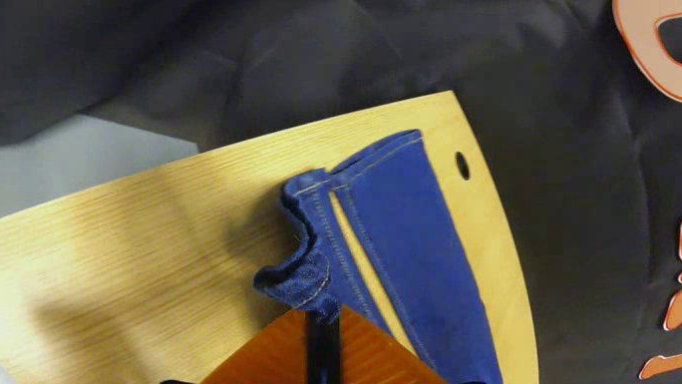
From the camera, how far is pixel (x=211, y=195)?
~20.8 centimeters.
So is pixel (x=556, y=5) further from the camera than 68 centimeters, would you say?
No.
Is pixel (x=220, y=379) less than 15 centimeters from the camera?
Yes.
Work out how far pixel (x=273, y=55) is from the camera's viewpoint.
~66.9 centimeters.
